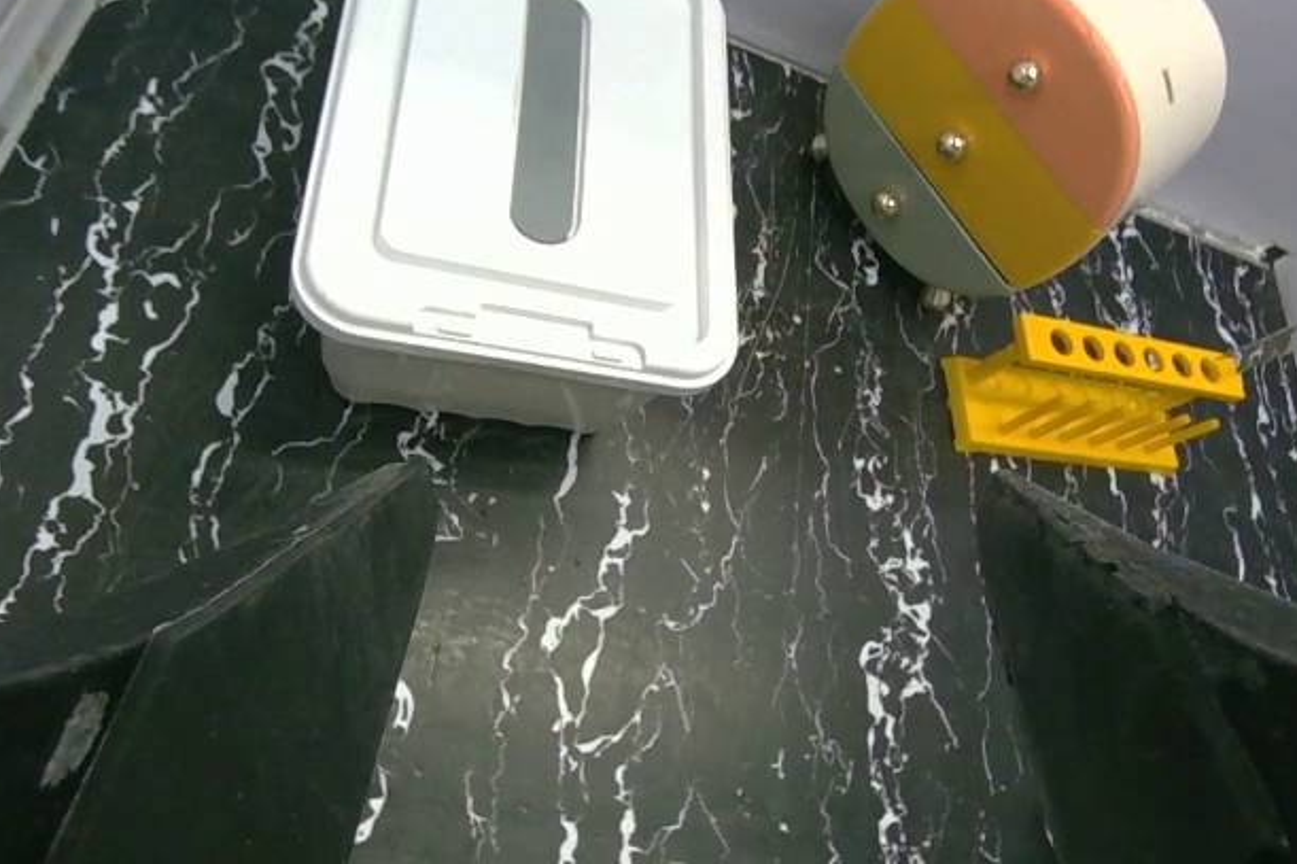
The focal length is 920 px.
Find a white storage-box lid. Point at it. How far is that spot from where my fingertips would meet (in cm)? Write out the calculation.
Where the fingertips would meet: pixel (699, 473), depth ≈ 14.9 cm
White storage-box lid: pixel (514, 221), depth ≈ 44.5 cm
Forward = object depth - fingertip depth = 44.5 - 14.9 = 29.6 cm
Right of the fingertips ≈ -9.4 cm
Down from the fingertips ≈ -8.6 cm
Total distance = √(forward² + right² + down²) = √(29.6² + (-9.4)² + (-8.6)²) = 32.2 cm
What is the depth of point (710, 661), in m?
0.562
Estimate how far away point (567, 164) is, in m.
0.472
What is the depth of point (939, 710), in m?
0.616
